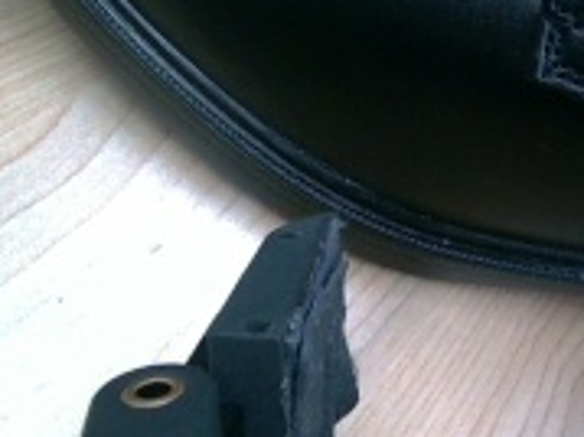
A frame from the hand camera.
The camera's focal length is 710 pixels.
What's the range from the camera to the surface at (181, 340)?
about 14.0 centimeters
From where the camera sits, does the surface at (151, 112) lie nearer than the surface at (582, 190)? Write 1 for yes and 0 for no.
0
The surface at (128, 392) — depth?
about 7.4 centimeters
